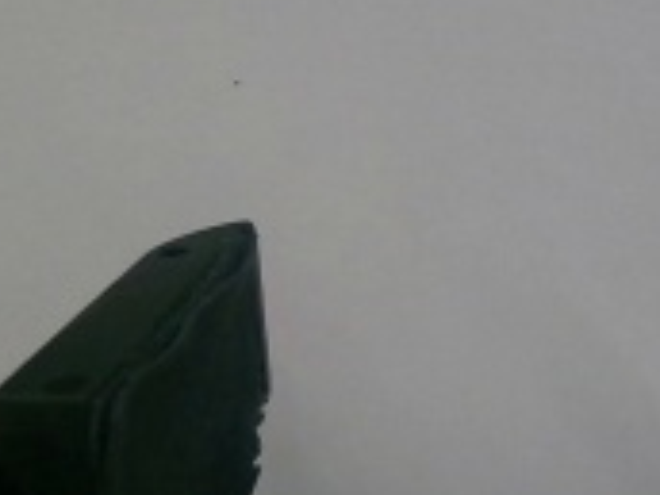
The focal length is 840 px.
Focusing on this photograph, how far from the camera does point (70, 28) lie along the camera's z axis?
0.22m

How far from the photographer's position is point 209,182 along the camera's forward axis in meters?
0.20

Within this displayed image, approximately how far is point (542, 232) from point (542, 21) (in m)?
0.10

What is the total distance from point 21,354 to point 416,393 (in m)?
0.07

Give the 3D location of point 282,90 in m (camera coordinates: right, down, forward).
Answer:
(-0.011, -0.040, 0.219)

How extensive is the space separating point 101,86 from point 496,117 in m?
0.10

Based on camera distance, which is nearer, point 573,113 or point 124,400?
point 124,400

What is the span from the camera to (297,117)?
0.21 metres

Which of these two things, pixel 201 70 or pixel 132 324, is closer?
pixel 132 324

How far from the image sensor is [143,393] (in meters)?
0.07

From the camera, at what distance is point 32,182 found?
187 mm

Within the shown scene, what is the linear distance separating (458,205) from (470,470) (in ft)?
0.23

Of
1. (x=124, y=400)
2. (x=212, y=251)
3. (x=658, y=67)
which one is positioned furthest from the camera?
(x=658, y=67)

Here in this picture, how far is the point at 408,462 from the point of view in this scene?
0.16m

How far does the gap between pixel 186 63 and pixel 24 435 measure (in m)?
0.16

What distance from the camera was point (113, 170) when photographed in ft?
0.63

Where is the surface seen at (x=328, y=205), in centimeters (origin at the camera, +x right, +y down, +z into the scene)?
(0.0, -1.0, 19.6)

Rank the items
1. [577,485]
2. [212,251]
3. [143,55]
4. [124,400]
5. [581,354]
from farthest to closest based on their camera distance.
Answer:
[143,55], [581,354], [577,485], [212,251], [124,400]

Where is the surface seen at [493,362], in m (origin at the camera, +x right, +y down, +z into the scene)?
(0.035, 0.024, 0.174)

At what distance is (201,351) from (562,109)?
17.9cm

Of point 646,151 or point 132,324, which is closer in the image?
point 132,324

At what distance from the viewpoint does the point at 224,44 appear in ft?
0.74

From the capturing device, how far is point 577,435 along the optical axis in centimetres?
16.6
